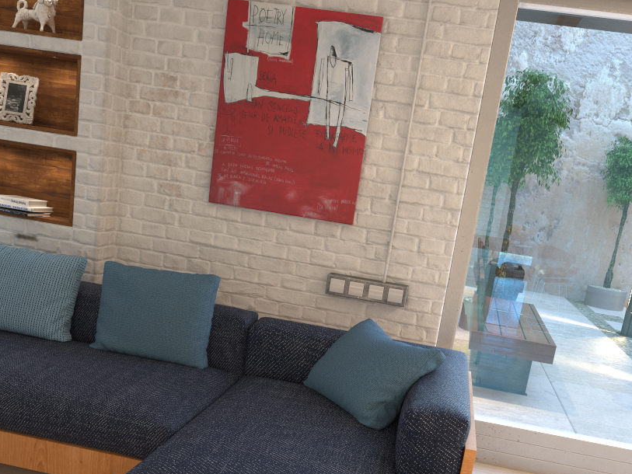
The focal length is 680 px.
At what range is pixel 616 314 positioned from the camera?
3265mm

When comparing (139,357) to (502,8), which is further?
(502,8)

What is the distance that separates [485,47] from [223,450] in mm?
2190

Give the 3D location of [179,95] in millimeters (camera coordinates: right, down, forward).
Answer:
(-675, -684, 3561)

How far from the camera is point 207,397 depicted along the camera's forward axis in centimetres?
273

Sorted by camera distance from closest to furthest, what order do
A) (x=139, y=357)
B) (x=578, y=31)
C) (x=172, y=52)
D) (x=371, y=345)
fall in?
(x=371, y=345) → (x=139, y=357) → (x=578, y=31) → (x=172, y=52)

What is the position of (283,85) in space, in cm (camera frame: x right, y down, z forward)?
(-15, -71, 342)

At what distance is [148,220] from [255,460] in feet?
6.14

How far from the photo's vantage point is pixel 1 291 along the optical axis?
312 cm

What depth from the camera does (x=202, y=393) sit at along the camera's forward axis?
107 inches

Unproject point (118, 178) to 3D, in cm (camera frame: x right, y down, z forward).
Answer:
(-102, -29, 365)

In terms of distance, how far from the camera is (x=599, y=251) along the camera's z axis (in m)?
3.27

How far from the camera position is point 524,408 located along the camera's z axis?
3375mm

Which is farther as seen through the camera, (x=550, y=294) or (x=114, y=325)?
(x=550, y=294)

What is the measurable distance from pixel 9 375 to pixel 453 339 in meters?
2.02

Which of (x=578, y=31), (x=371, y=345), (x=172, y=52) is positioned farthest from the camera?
(x=172, y=52)

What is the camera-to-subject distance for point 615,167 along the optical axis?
128 inches

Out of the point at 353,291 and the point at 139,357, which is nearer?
the point at 139,357

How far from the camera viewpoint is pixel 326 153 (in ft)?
11.1

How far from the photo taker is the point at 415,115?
131 inches

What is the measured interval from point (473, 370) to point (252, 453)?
5.44 feet

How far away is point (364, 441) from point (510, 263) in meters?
1.42

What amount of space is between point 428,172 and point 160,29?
149 cm
